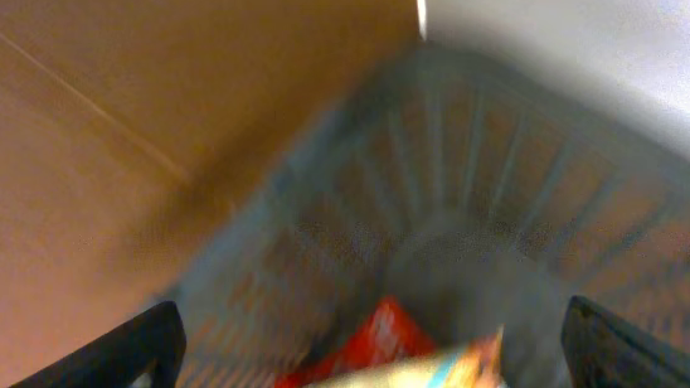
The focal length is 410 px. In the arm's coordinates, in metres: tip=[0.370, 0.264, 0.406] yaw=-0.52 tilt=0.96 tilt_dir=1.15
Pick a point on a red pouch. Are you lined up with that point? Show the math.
Red pouch: at (388, 339)
Where the gripper would land if it went straight down: (426, 381)
Gap right in the picture ≈ -0.040 m
Gap up in the picture ≈ 0.043 m
Picture right, in the arm's axes = (cos(yaw), sin(yaw)) = (cos(-0.52), sin(-0.52)) = (0.868, -0.497)
Picture up, in the arm's axes = (-sin(yaw), cos(yaw)) = (0.497, 0.868)
Move = gap right × picture right + gap up × picture up = -0.040 × (0.868, -0.497) + 0.043 × (0.497, 0.868) = (-0.013, 0.057) m
New position = tip + move = (0.370, 0.264) + (-0.013, 0.057) = (0.357, 0.321) m
Length of the move = √((-0.013)² + 0.057²) = 0.058 m
Lined up (within 0.02 m)? 0.058 ≥ 0.02, so no
